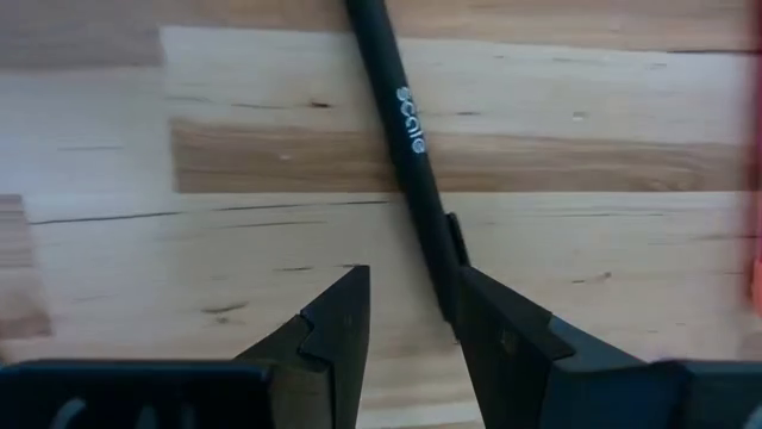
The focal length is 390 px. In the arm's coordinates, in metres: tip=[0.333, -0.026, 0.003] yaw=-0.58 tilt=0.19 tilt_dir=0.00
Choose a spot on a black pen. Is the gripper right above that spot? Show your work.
Black pen: pixel (410, 161)
Going straight down, the gripper lands at: (406, 264)
Error right in the picture ≈ -0.001 m
Error up in the picture ≈ 0.035 m
Picture right, in the arm's axes = (cos(yaw), sin(yaw)) = (cos(-0.58), sin(-0.58)) = (0.836, -0.548)
Picture up, in the arm's axes = (-sin(yaw), cos(yaw)) = (0.548, 0.836)
Move = error right × picture right + error up × picture up = -0.001 × (0.836, -0.548) + 0.035 × (0.548, 0.836) = (0.018, 0.030) m
New position = tip + move = (0.333, -0.026) + (0.018, 0.030) = (0.351, 0.004) m
Distance to move = √(0.018² + 0.030²) = 0.035 m
Lined up (within 0.02 m)? 0.035 ≥ 0.02, so no
